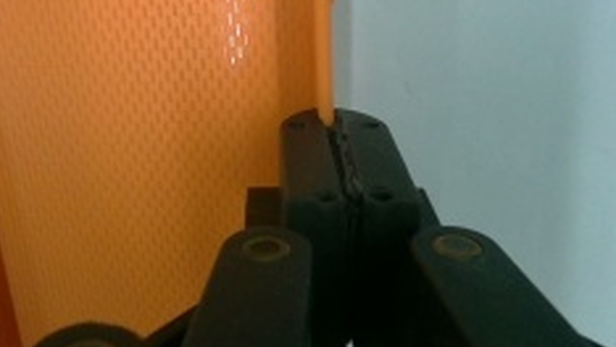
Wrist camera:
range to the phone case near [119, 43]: 97 millimetres
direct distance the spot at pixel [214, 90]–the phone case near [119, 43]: 19 millimetres
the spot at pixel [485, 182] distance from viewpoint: 137 millimetres
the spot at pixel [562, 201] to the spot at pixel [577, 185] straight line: 5 millimetres
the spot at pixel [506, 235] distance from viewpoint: 142 millimetres
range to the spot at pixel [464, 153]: 134 millimetres
